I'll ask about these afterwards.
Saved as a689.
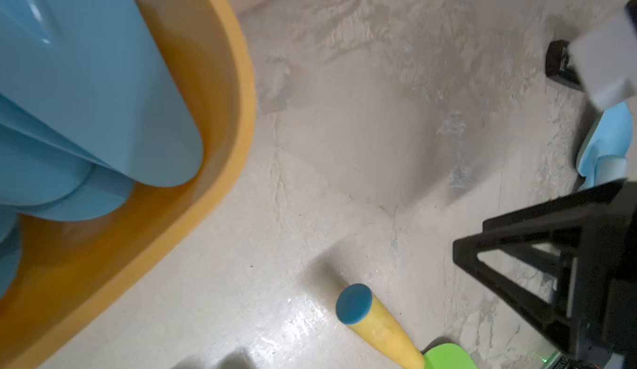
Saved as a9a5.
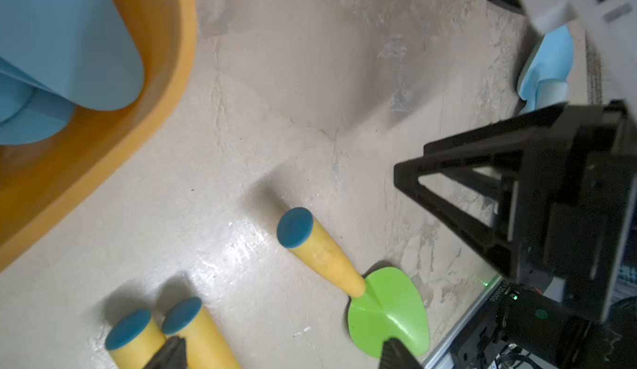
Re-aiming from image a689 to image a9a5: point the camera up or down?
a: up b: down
b
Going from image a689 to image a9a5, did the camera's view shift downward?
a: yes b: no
a
